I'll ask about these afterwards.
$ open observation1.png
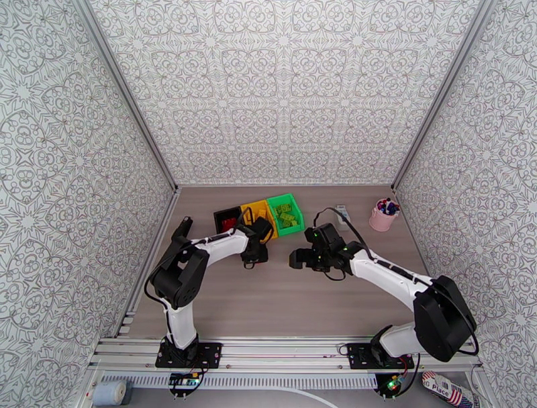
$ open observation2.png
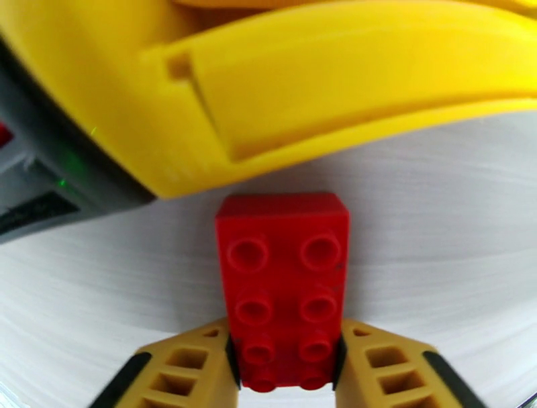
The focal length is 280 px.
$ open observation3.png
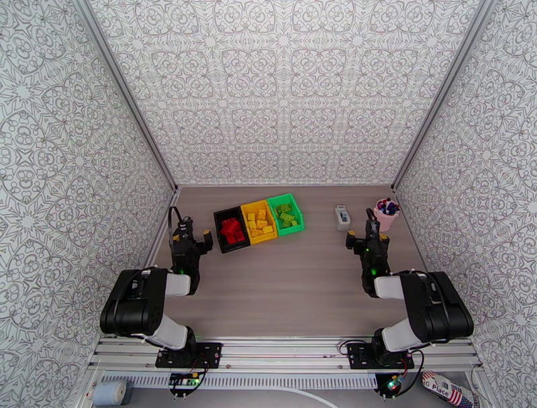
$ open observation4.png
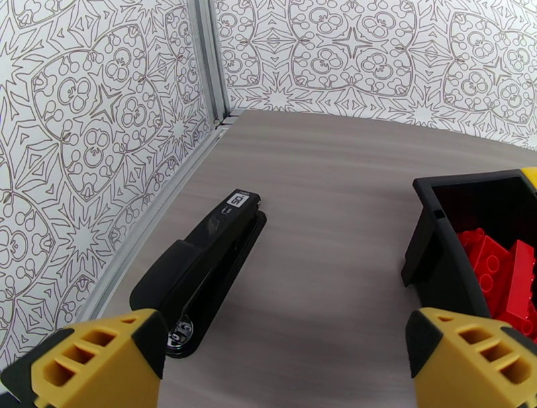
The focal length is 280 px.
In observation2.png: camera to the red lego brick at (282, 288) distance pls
6.8 cm.
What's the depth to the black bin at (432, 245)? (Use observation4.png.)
16.0 cm.
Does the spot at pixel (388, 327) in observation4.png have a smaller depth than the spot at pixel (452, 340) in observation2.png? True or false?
False.
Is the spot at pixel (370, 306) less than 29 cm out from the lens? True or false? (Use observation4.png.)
True.
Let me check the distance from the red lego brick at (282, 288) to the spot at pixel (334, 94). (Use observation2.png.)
4.9 cm.
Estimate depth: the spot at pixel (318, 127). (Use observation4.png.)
39.2 cm.
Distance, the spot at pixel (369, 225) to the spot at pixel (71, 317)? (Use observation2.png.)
13.2 cm.
